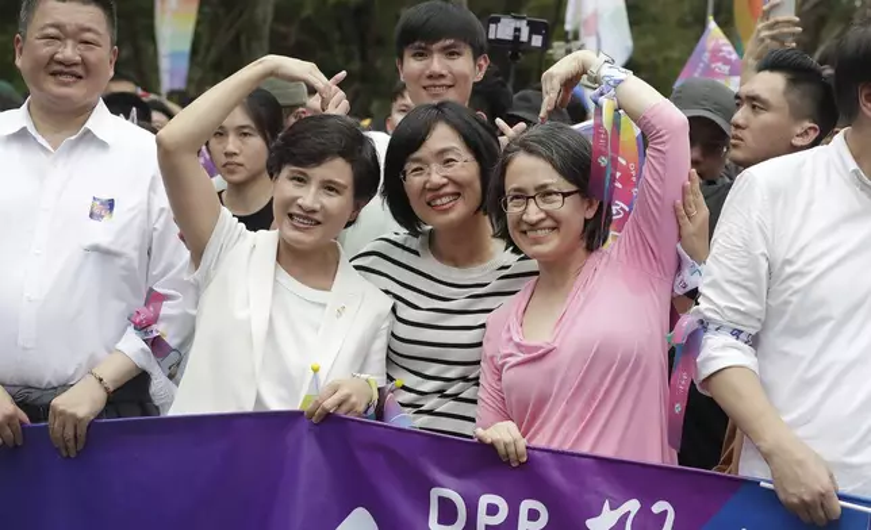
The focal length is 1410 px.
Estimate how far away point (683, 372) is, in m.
4.105
